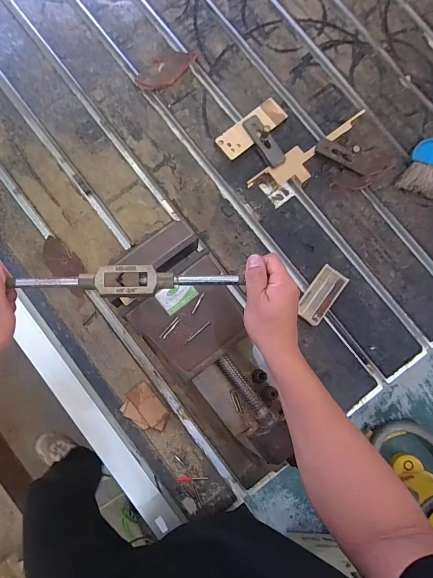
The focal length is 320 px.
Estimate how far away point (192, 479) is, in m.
0.521
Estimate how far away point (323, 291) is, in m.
0.545
